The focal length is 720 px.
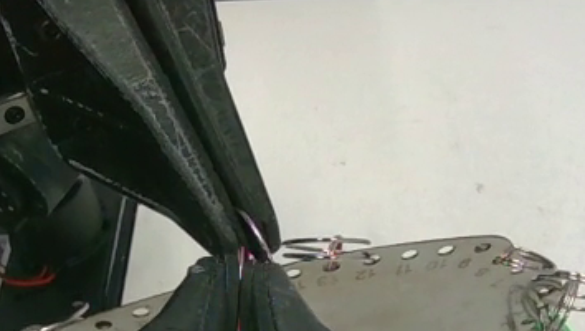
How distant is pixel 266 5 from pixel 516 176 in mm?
275

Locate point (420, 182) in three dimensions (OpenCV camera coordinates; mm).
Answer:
(90, 13, 517)

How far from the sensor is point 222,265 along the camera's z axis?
5.74 inches

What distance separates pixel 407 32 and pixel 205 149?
486mm

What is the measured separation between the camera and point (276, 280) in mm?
131

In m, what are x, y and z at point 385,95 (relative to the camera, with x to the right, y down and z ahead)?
(0.073, -0.055, 0.576)

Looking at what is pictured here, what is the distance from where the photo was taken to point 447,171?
0.52m

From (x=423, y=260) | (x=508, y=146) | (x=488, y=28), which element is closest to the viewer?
(x=423, y=260)

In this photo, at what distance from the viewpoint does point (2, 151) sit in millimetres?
362

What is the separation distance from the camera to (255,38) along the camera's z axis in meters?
0.63

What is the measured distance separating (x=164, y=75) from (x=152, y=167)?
0.02 meters

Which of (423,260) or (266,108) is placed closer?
(423,260)

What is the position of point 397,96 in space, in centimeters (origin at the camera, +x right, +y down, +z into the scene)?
(8.2, -5.4, 57.5)

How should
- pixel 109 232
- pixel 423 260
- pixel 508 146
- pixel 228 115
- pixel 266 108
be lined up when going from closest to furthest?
pixel 228 115, pixel 423 260, pixel 109 232, pixel 508 146, pixel 266 108

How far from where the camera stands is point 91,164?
0.637 ft

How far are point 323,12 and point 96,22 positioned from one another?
19.91 inches

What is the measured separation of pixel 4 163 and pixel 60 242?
0.10 m

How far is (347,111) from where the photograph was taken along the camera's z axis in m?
0.57

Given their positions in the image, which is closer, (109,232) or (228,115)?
(228,115)

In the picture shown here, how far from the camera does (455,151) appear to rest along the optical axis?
0.54 metres

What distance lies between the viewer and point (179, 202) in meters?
0.17

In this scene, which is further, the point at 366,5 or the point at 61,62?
the point at 366,5
